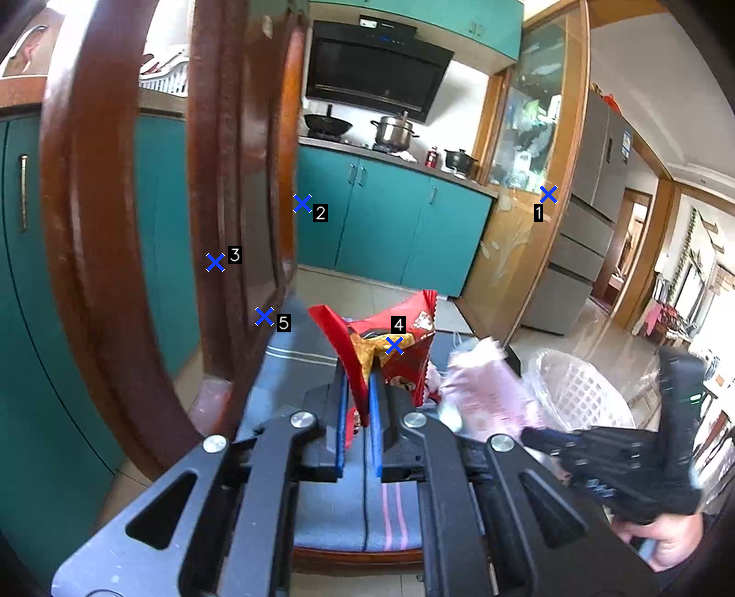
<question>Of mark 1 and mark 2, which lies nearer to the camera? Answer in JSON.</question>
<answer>{"value": "mark 1"}</answer>
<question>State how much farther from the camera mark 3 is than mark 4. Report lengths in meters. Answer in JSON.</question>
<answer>{"value_m": 0.067}</answer>
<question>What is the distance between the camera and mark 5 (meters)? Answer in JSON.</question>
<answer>{"value_m": 0.305}</answer>
